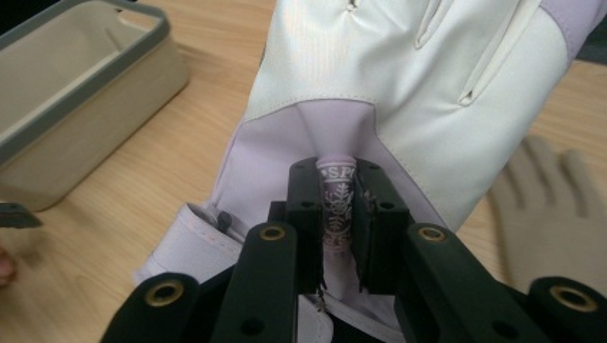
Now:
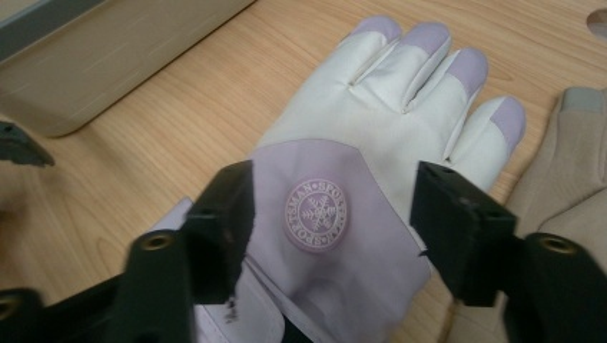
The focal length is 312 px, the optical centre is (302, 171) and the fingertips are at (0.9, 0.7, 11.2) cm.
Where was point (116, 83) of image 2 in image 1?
[83, 164]
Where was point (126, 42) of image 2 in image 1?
[87, 135]
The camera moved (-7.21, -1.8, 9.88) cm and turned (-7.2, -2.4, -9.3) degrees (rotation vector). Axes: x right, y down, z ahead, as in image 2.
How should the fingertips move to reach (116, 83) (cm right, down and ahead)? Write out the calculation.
In image 1: (83, 164)
Lens distortion: small, but there's too little parallax to triangulate reliably
Depth by eye ~ 24.5 cm
Right of the camera ~ -14.8 cm
Down from the camera ~ -6.9 cm
Offset = (right, down, depth) - fingertips = (-14.8, -6.9, 24.5) - (0.9, 0.7, 11.2) = (-15.7, -7.6, 13.3) cm
Is that point where the fingertips would close? no
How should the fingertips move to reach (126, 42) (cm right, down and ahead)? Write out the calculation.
In image 1: (87, 135)
Lens distortion: small, but there's too little parallax to triangulate reliably
Depth by eye ~ 23.0 cm
Right of the camera ~ -13.1 cm
Down from the camera ~ -9.6 cm
Offset = (right, down, depth) - fingertips = (-13.1, -9.6, 23.0) - (0.9, 0.7, 11.2) = (-14.0, -10.3, 11.8) cm
Is that point where the fingertips would close? no
